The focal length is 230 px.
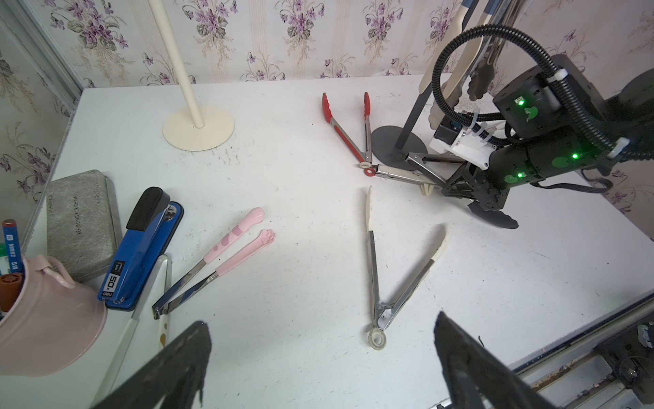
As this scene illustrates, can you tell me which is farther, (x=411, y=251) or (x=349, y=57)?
(x=349, y=57)

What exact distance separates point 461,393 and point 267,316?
0.277 m

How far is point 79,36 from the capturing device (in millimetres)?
455

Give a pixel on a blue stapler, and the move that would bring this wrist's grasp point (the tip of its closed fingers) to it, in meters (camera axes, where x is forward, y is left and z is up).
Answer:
[141, 248], offset (0.206, 0.239, -0.007)

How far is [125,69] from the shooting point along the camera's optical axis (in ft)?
1.698

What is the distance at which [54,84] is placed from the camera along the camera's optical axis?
1.522 ft

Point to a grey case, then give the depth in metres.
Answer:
(81, 219), 0.316 metres

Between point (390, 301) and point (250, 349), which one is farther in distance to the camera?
point (390, 301)

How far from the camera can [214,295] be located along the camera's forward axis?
318 mm

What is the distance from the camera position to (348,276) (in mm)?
358

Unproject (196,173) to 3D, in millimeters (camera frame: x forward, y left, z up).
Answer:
(424, 234, 48)

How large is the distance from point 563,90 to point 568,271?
1.186ft

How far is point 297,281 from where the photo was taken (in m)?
0.344

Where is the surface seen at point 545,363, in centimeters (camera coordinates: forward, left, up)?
(32.9, -32.0, -21.8)

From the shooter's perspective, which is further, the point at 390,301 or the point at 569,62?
the point at 390,301

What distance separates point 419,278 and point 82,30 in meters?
0.760

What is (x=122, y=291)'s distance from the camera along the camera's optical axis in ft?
0.908

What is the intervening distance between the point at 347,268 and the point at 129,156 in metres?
0.439

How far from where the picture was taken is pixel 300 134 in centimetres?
51.9
